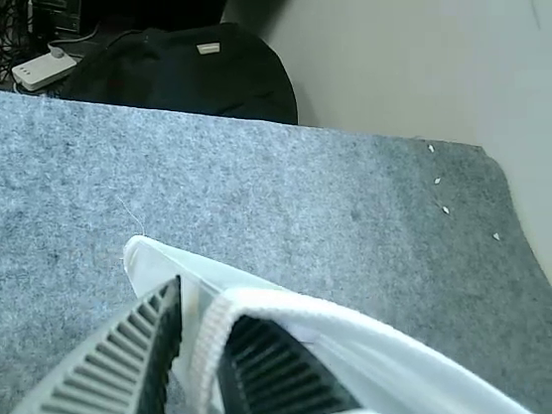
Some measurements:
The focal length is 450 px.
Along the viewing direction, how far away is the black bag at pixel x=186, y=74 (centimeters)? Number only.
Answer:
89.0
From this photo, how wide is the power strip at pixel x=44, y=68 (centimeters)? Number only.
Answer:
9.3
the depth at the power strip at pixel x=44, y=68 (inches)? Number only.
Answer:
57.4
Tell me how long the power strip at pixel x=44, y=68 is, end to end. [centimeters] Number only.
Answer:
20.2
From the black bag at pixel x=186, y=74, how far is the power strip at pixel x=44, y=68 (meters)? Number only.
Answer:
0.803
